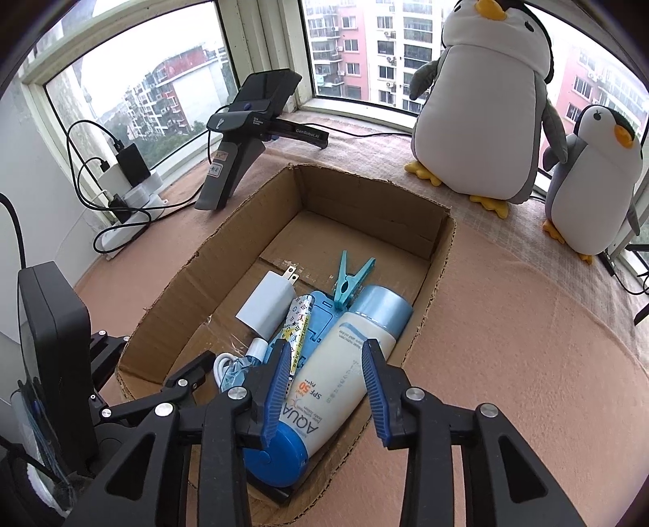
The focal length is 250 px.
**Question:** Give me the range from the camera to point (454, 358). Answer in cm. Round it.
**Answer:** 18 centimetres

**Question:** Next, the distance between point (454, 358) and point (523, 391). Answer in cm. Round it.
**Answer:** 8 centimetres

**Question:** Please tell me the depth of point (190, 352) as seen from the camera. Answer in cm. Round it.
**Answer:** 20 centimetres

**Question:** Could you estimate how far point (523, 391) is from the camera in cm? Round it.
**Answer:** 15 centimetres

**Question:** the depth at point (375, 471) in cm? Round it.
**Answer:** 14 centimetres

**Question:** Is point (344, 344) nearer the camera than point (433, 112), or is it the reverse?
**Answer:** Point (344, 344)

**Question:** Point (205, 319) — depth in cm? Round it.
**Answer:** 21 centimetres

